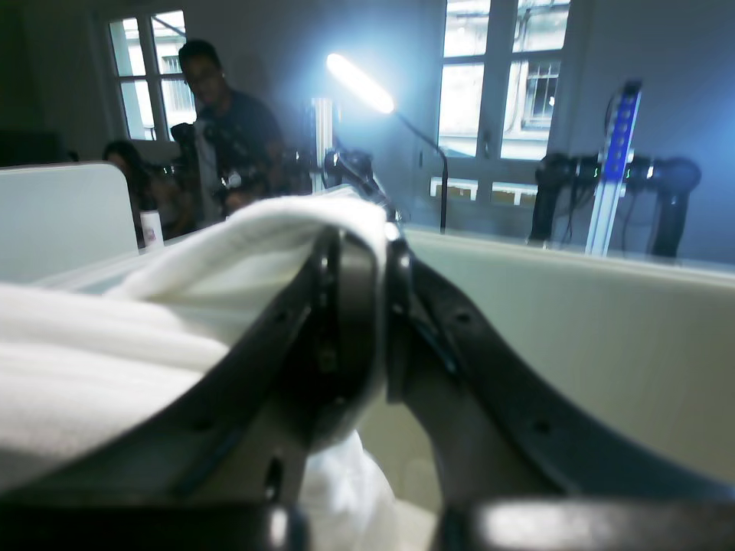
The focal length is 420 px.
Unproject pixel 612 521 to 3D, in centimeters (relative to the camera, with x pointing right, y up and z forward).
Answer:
(2.1, -2.1, 3.5)

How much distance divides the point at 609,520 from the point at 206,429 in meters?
0.05

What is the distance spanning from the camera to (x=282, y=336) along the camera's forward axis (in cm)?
7.8

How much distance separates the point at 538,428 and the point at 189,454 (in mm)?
46

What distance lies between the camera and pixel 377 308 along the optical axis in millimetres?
95

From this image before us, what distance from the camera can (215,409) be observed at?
2.44 inches

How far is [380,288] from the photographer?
3.83 inches

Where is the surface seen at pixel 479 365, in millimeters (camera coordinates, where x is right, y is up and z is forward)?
(19, -15, 68)

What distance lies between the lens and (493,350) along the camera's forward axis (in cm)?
7.1

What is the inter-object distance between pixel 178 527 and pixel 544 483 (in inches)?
1.53

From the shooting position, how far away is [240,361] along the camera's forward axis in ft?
0.24

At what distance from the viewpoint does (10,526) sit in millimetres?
39

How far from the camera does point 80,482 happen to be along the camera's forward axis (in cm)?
5.0

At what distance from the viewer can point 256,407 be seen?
0.06m

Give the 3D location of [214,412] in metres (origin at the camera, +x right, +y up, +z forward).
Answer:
(-0.022, -0.019, 0.061)
